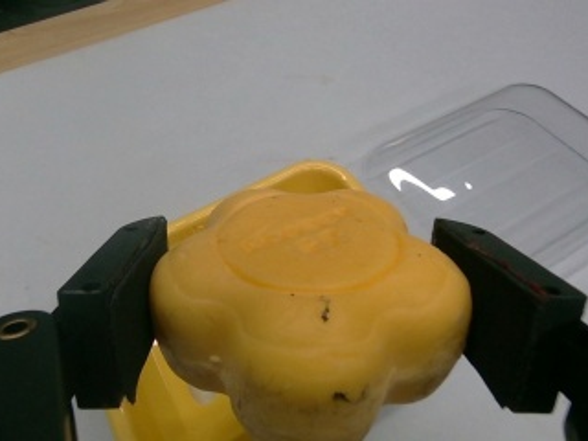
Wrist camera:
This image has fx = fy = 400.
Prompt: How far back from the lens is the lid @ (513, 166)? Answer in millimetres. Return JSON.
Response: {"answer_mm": 240}

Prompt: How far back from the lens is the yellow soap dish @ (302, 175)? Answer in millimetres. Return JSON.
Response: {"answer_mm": 184}

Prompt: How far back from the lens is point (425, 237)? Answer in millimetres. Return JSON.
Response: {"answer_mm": 211}

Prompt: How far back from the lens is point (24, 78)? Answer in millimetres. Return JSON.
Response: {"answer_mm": 260}

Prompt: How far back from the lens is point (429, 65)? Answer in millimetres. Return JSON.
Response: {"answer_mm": 286}

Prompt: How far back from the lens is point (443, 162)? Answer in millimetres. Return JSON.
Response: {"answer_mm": 238}

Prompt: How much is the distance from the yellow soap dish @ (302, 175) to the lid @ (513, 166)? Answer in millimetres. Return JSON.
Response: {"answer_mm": 134}

